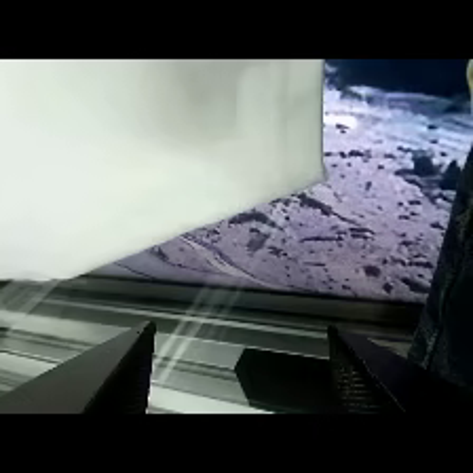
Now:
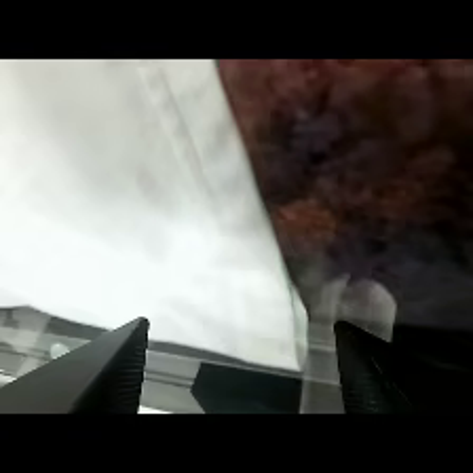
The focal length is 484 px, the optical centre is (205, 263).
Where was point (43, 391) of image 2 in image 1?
on the gripper
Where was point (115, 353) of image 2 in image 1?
on the gripper
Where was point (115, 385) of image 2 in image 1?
on the gripper
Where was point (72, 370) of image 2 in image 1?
on the gripper
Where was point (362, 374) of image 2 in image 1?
on the gripper
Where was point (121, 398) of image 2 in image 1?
on the gripper
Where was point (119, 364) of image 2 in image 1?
on the gripper
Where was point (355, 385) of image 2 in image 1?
on the gripper
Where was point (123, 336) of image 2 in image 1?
on the gripper
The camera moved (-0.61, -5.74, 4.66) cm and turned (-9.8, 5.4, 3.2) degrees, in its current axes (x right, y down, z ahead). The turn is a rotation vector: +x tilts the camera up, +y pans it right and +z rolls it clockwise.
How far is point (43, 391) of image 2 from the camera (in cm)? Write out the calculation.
In image 1: it moves with the camera, so can't triangulate
Depth by eye ≈ 11.1 cm
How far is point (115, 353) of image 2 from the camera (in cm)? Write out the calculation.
In image 1: it moves with the camera, so can't triangulate
Depth by eye ≈ 13.8 cm
